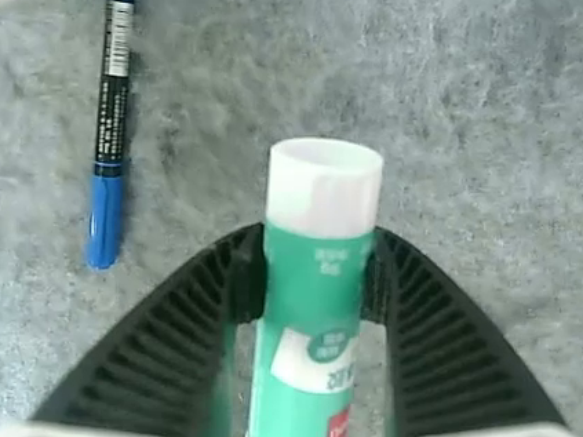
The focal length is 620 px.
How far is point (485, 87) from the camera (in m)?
0.234
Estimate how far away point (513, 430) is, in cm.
7.9
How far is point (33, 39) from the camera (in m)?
0.252
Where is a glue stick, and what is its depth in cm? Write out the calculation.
Location: (308, 310)
Opposite edges: (265, 305), (360, 313)
Apparent size = √((360 - 265)² + (313 - 305)²) = 95 px
Physical size ≈ 1.9 cm
Depth = focal length × physical size / apparent size = 620 × 1.9 / 95 = 12.4 cm
